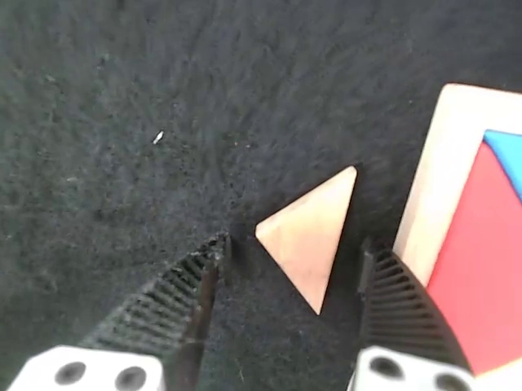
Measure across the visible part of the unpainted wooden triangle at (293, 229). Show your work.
True size ≈ 2.5 cm
Opposite edges: (262, 221), (338, 241)
Size in pixels = sqrt((338 - 262)^2 + (241 - 221)^2) = 79 px
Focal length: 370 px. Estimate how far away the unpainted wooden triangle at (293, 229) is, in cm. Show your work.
Depth = focal length * true size / size in pixels = 370 * 2.5 / 79 = 11.7 cm
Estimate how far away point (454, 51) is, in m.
0.10
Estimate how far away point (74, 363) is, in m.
0.08
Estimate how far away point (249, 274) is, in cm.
12.9
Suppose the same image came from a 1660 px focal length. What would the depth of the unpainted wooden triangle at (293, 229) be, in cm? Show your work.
Depth = focal length * true size / size in pixels = 1660 * 2.5 / 79 = 52.5 cm
